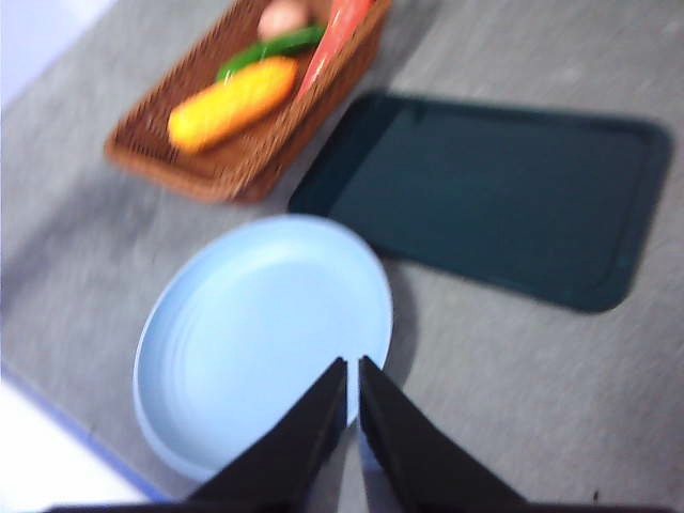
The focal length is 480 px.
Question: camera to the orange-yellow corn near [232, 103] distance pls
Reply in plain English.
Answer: Along the camera's viewing axis, the orange-yellow corn near [232, 103] is 45.0 cm out.

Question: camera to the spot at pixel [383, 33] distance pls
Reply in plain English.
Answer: Along the camera's viewing axis, the spot at pixel [383, 33] is 51.0 cm out.

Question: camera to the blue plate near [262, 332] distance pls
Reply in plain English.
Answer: Along the camera's viewing axis, the blue plate near [262, 332] is 36.9 cm out.

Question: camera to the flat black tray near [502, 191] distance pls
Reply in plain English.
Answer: Along the camera's viewing axis, the flat black tray near [502, 191] is 35.5 cm out.

